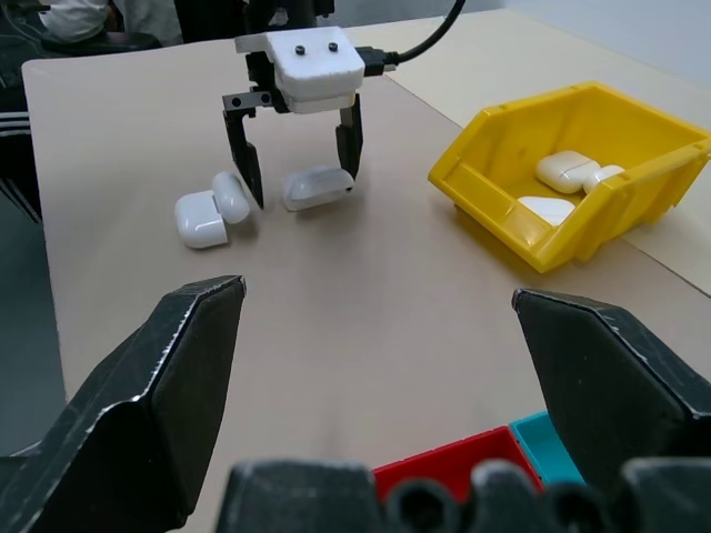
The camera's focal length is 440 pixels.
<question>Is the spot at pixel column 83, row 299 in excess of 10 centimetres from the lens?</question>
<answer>yep</answer>
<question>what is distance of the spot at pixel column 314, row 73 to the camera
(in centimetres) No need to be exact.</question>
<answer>23 centimetres</answer>
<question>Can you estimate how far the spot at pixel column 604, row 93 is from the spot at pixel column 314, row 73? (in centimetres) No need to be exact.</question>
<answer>26 centimetres</answer>
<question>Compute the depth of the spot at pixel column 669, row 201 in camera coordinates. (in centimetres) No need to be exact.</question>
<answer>31 centimetres</answer>
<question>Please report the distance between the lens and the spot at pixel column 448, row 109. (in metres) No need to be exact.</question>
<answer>0.46 metres</answer>
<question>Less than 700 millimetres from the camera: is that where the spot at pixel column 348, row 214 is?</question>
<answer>yep</answer>
